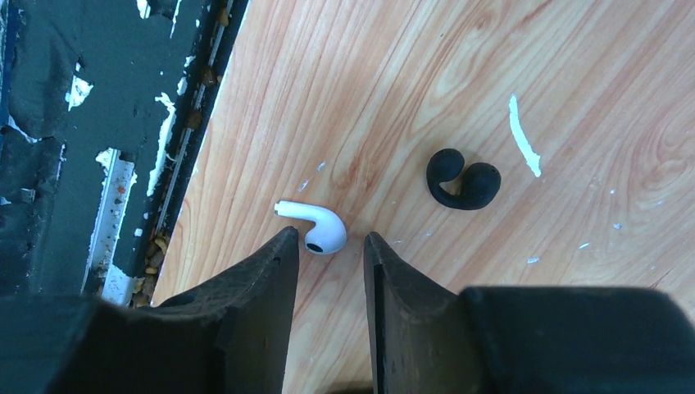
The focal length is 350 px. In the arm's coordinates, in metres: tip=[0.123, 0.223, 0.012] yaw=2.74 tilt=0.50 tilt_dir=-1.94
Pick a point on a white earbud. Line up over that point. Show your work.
White earbud: pixel (326, 237)
Going straight down, the gripper lands at: (329, 237)
Gap right in the image ≈ -0.001 m
Gap up in the image ≈ 0.001 m
Image right, in the arm's axes = (cos(yaw), sin(yaw)) = (cos(2.74), sin(2.74)) = (-0.920, 0.391)
Image up, in the arm's axes = (-sin(yaw), cos(yaw)) = (-0.391, -0.920)
Move = gap right · image right + gap up · image up = -0.001 · (-0.920, 0.391) + 0.001 · (-0.391, -0.920) = (0.001, -0.001) m
Goal = tip + move = (0.123, 0.223) + (0.001, -0.001) = (0.124, 0.222) m
Length of the move = √(0.001² + (-0.001)²) = 0.001 m
Lined up before the move (within 0.02 m)? 0.001 < 0.02, so yes
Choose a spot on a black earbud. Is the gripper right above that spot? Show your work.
Black earbud: pixel (481, 180)
Going straight down, the gripper lands at: (329, 237)
Gap right in the image ≈ 0.056 m
Gap up in the image ≈ 0.030 m
Image right, in the arm's axes = (cos(yaw), sin(yaw)) = (cos(2.74), sin(2.74)) = (-0.920, 0.391)
Image up, in the arm's axes = (-sin(yaw), cos(yaw)) = (-0.391, -0.920)
Move = gap right · image right + gap up · image up = 0.056 · (-0.920, 0.391) + 0.030 · (-0.391, -0.920) = (-0.063, -0.006) m
Goal = tip + move = (0.123, 0.223) + (-0.063, -0.006) = (0.060, 0.217) m
Length of the move = √((-0.063)² + (-0.006)²) = 0.063 m
Lined up (within 0.02 m)? 0.063 ≥ 0.02, so no
